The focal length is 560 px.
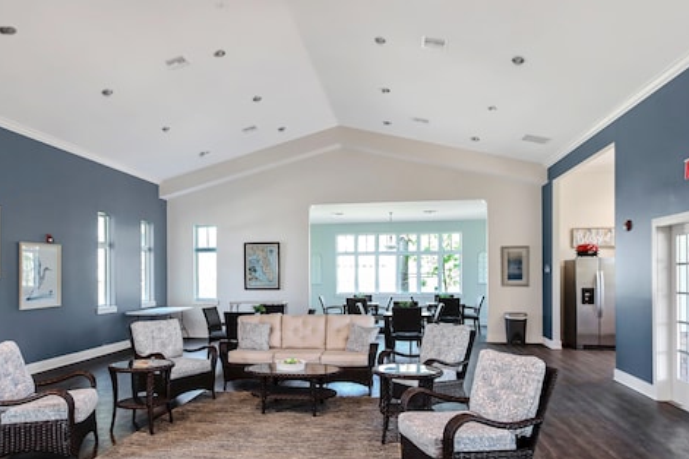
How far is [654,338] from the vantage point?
20.6 ft

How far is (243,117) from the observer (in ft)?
30.0

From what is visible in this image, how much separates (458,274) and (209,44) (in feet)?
37.7

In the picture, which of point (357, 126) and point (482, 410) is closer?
point (482, 410)

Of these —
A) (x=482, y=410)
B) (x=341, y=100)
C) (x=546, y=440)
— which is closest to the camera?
(x=482, y=410)

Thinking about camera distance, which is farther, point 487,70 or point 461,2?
point 487,70

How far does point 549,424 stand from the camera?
5211mm

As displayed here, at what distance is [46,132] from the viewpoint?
756 cm

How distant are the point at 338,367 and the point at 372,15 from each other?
12.0ft

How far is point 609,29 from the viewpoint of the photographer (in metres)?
5.22

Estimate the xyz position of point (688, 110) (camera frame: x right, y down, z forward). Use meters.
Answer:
(3.20, -1.11, 5.56)

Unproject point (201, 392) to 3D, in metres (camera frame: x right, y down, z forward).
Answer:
(-1.67, 1.89, 6.37)

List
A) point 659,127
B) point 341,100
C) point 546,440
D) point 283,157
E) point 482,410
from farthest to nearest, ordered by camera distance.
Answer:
point 283,157
point 341,100
point 659,127
point 546,440
point 482,410

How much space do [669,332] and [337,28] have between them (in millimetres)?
4860

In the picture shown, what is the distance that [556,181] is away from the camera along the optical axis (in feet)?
33.5

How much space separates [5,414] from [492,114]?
23.1 ft

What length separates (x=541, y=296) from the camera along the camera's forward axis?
36.2 feet

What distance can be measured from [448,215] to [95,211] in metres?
9.18

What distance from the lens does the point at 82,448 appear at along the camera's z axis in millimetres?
4313

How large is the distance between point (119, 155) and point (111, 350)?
337 cm

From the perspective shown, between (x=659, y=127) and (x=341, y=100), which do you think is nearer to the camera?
(x=659, y=127)

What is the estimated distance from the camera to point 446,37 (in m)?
5.94

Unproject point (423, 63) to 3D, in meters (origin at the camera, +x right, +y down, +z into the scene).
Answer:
(0.92, -1.96, 6.78)
